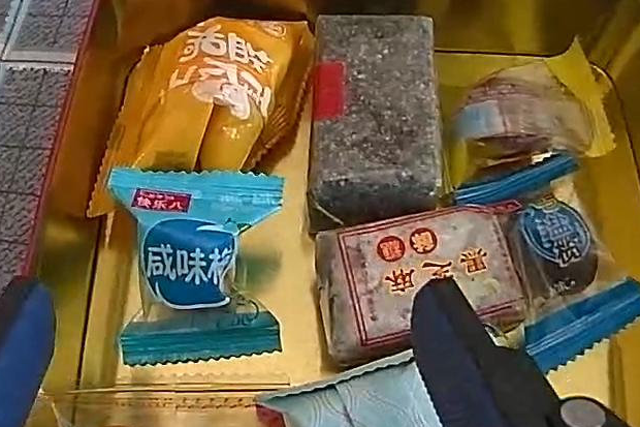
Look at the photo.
From the camera's view, to catch the grey block at (376, 125) before it topples sideways into the blue candy at (194, 268), put the support on its left or right side?
left

If a plate must go to the right of both the blue candy at (194, 268) and the grey block at (376, 125) in the image, which one must it go beside, the blue candy at (194, 268) or the grey block at (376, 125)?
the grey block

